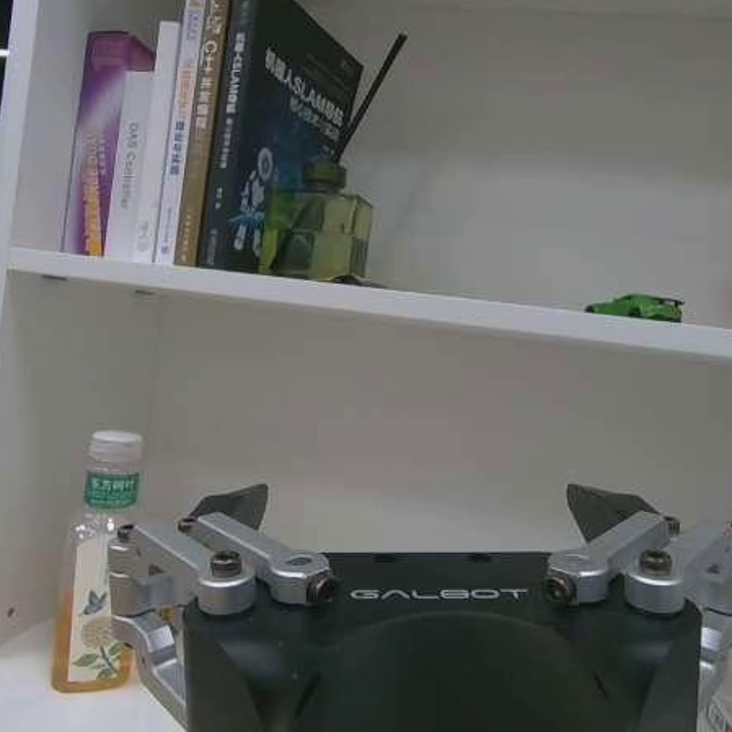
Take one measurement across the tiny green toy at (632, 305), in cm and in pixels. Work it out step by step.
Physical span ≈ 5.8 cm
Endpoints: (603, 302), (680, 310)
Span in the image = √((680 - 603)² + (310 - 302)²) = 77 px
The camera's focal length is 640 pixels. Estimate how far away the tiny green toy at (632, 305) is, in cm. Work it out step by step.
Depth = focal length · physical span / span in the image = 640 · 5.8 / 77 = 48.2 cm
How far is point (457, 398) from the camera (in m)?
0.678
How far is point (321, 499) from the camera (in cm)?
70.6
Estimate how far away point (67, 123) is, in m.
0.558
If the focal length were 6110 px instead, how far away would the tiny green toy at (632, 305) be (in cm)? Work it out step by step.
Depth = focal length · physical span / span in the image = 6110 · 5.8 / 77 = 460.2 cm
